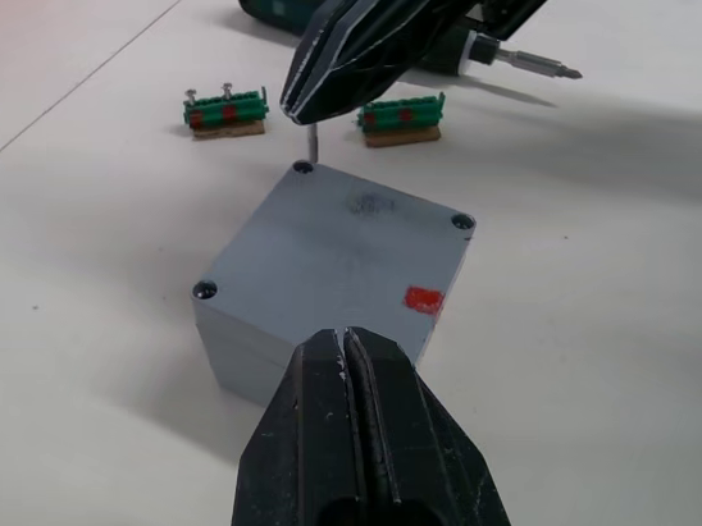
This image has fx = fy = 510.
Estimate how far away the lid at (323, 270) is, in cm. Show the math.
Actual size ≈ 7.1 cm
Endpoints: (236, 238), (439, 314)
Size in the image = √((439 - 236)² + (314 - 238)²) = 217 px
Distance from the camera = focal length · actual size / size in the image = 510 · 7.1 / 217 = 16.7 cm
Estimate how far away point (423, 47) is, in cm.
15.5
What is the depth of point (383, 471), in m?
0.061
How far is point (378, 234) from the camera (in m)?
0.176
